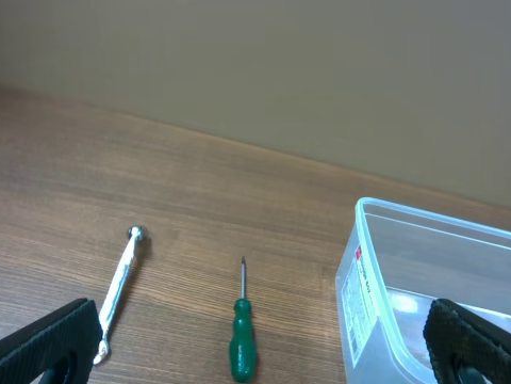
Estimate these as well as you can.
If a laser pointer's dot moved from the silver wrench at <135, 233> to the screwdriver at <242, 345> on a screen displaying this picture, would it travel right or left?
Right
If a scanner swept across the photo starting from its left edge, which would it reach first, the silver wrench at <135, 233> or the screwdriver at <242, 345>?
The silver wrench
